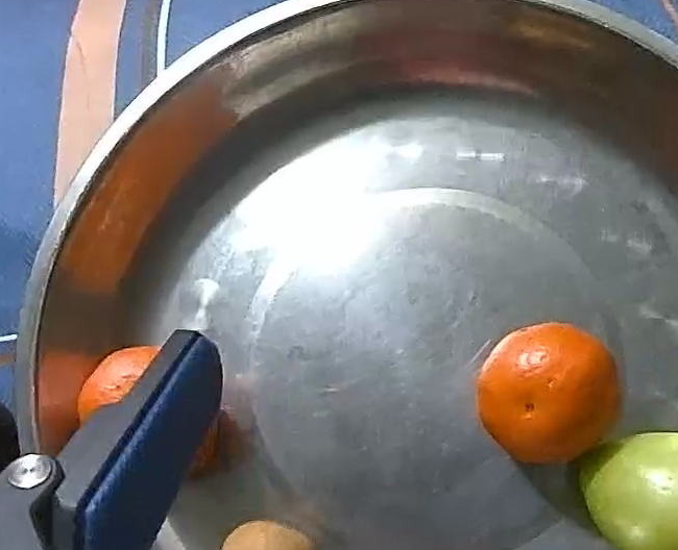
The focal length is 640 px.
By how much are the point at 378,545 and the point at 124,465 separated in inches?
4.28

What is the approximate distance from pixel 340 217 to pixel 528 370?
83mm

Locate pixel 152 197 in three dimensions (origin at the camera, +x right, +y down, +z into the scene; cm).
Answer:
(-6.1, -2.3, 20.3)

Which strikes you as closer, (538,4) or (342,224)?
(538,4)

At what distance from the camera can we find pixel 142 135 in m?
0.195

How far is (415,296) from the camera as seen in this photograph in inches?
7.64

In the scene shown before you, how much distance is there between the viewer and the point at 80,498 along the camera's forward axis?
0.078m

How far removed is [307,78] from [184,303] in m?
0.085

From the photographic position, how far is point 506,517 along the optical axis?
0.555 feet

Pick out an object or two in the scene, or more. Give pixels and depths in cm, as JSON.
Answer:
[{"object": "steel bowl", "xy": [676, 71], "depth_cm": 16.3}, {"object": "green fruit", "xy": [676, 503], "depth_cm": 12.9}]

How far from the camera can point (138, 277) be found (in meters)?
0.204

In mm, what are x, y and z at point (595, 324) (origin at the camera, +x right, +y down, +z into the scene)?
(75, 16, 179)

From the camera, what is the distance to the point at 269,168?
0.702 feet

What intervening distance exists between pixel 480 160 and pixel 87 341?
5.47 inches

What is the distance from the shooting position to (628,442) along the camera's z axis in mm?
149

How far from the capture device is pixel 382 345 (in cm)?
19.2

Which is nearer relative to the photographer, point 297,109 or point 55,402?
point 55,402

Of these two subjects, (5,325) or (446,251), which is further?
(5,325)
